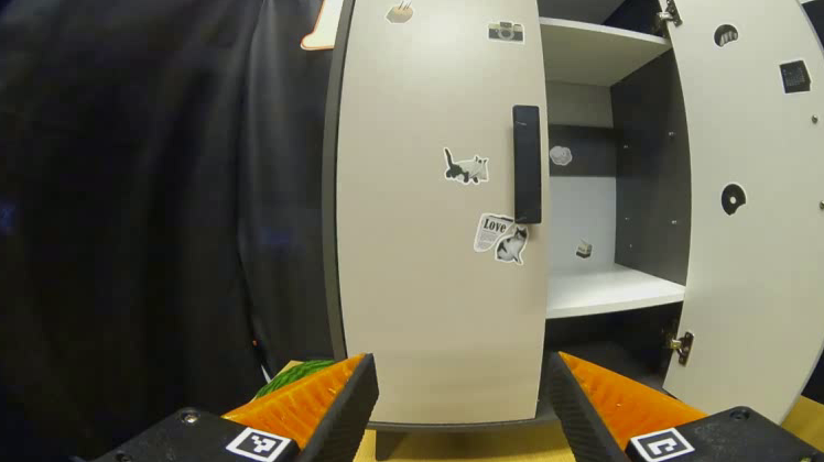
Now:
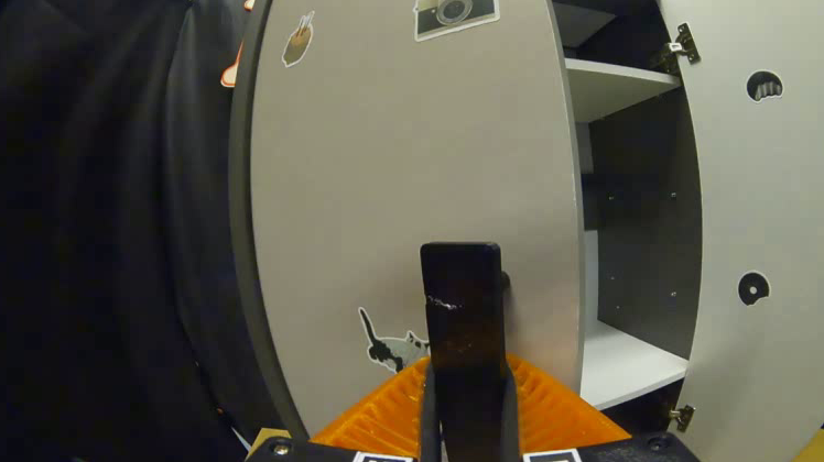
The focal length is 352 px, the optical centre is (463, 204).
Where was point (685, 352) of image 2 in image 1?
[684, 277]
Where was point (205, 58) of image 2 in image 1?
[284, 29]
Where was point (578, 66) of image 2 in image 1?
[579, 26]
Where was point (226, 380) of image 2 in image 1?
[274, 302]
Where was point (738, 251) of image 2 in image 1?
[718, 168]
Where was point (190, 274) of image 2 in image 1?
[259, 203]
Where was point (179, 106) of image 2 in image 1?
[261, 65]
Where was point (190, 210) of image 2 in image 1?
[267, 149]
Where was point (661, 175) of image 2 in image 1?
[660, 120]
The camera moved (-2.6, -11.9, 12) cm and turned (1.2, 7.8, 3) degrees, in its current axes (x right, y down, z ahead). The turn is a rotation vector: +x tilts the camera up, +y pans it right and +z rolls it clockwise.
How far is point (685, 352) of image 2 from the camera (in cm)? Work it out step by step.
Match in image 1: (684, 277)
Lens distortion: too large to triangulate
Depth ≈ 38.6 cm
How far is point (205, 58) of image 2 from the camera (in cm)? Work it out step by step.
Match in image 1: (284, 29)
Lens distortion: too large to triangulate
Depth ≈ 55.3 cm
